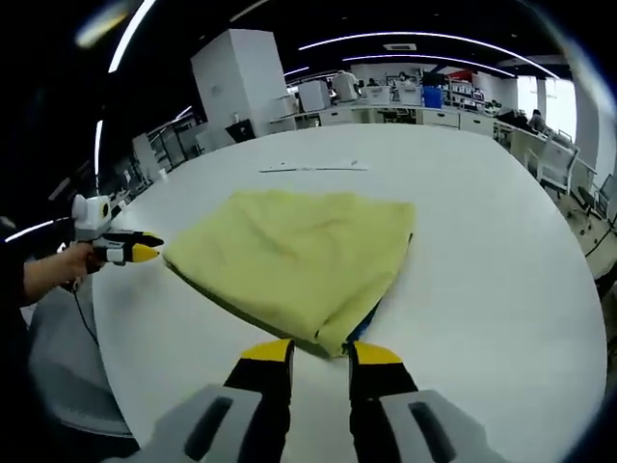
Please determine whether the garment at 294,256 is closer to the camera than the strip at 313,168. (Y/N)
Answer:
Y.
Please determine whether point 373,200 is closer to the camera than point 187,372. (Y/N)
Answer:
N.
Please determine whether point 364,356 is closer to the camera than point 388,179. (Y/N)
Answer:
Y.
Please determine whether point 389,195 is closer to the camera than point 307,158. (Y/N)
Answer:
Y.
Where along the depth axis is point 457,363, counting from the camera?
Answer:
Close to 10.7 cm.
